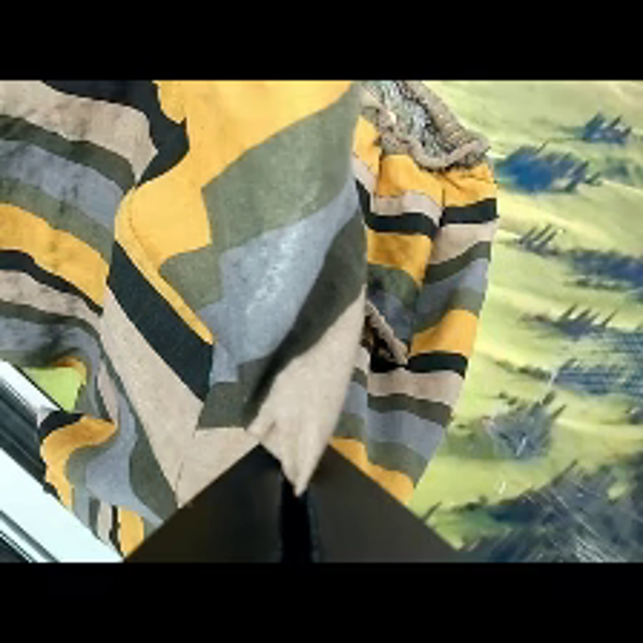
Of the spot at pixel (337,523) and the spot at pixel (621,345), the camera is closer to the spot at pixel (337,523).
Looking through the camera, the spot at pixel (615,254) is about 46.8 centimeters away.
The camera sees the spot at pixel (463,426) at a depth of 46.6 centimeters.
As far as I can tell, the spot at pixel (457,452) is 46.7 centimeters from the camera.
From the viewpoint of this photo, the spot at pixel (532,391) is 46.9 centimeters away.
The spot at pixel (449,532) is at a depth of 46.9 centimeters.
The 3D distance between the spot at pixel (532,391) and the spot at pixel (615,254) comes to 11.4 centimeters.
